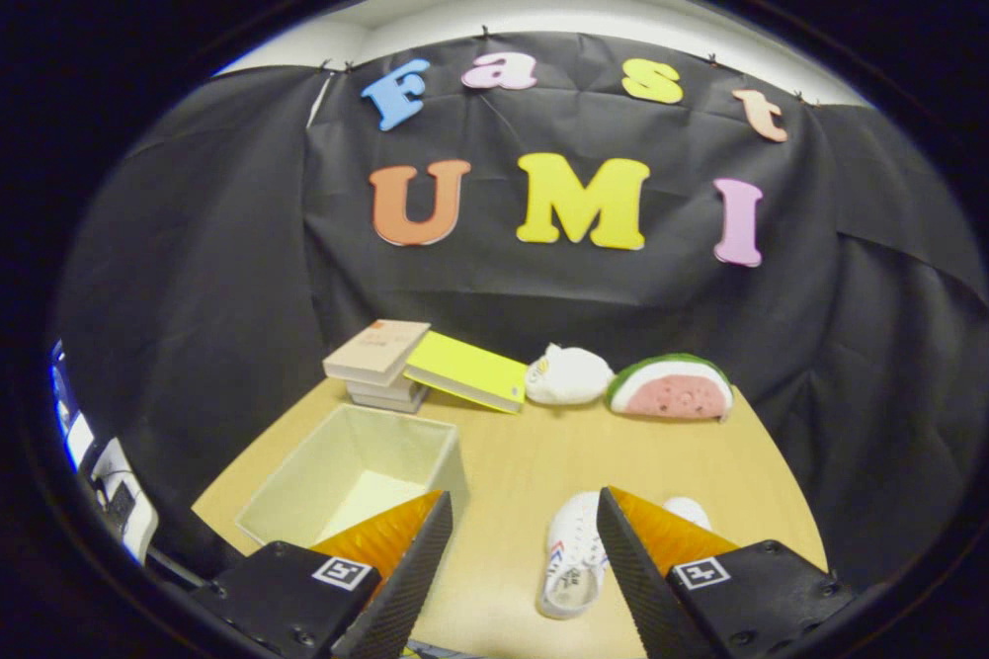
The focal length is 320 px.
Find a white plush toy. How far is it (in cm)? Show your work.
Pixel: (567, 376)
Opposite edges: (526, 371), (609, 383)
Span in pixels = sqrt((609 - 526)**2 + (383 - 371)**2) = 84 px
True span ~ 18.4 cm
Distance = focal length * true span / span in pixels = 320 * 18.4 / 84 = 70.1 cm
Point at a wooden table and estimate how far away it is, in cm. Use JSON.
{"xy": [540, 454], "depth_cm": 55.9}
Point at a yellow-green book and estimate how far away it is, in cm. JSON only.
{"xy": [468, 370], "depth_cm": 67.3}
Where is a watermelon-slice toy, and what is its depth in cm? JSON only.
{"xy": [672, 387], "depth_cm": 62.0}
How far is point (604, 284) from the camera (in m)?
0.846
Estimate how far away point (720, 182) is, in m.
0.646
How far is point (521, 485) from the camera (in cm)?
48.6
